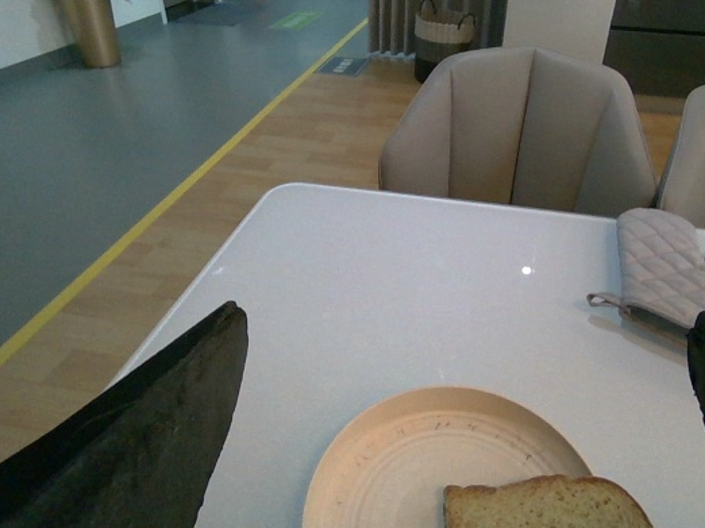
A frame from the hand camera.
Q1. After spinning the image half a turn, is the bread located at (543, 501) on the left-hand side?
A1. Yes

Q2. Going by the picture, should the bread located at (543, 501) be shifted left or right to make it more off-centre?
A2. Right

